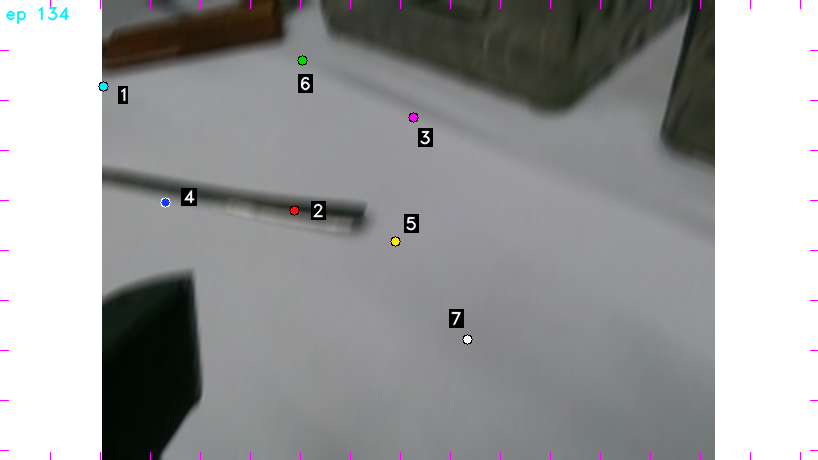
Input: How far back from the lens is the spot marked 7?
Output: 157 mm
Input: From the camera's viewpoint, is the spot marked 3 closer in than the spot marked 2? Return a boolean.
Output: false
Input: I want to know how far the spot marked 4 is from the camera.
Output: 220 mm
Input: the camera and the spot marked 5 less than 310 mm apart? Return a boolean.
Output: true
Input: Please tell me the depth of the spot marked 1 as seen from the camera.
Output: 299 mm
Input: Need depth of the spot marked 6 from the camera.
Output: 285 mm
